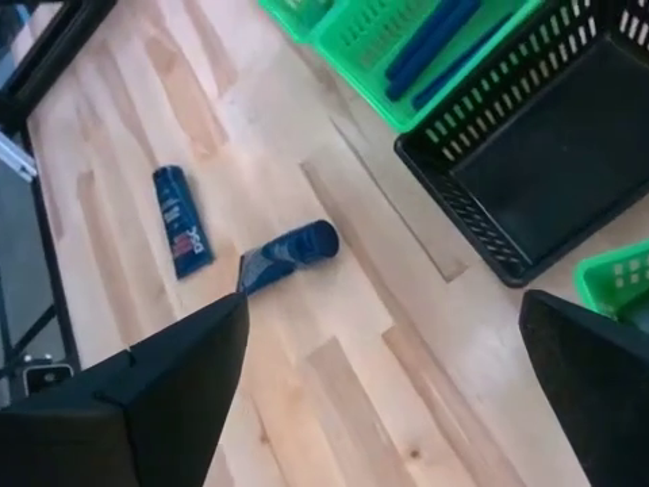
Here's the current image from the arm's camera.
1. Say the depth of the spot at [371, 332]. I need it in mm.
It's 304 mm away.
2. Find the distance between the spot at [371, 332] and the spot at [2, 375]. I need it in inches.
approx 107 in
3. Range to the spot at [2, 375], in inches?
92 in, roughly.
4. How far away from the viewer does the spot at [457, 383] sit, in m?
Depth: 0.27 m.
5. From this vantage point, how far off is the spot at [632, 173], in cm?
The depth is 23 cm.
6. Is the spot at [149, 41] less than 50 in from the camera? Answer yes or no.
Yes.
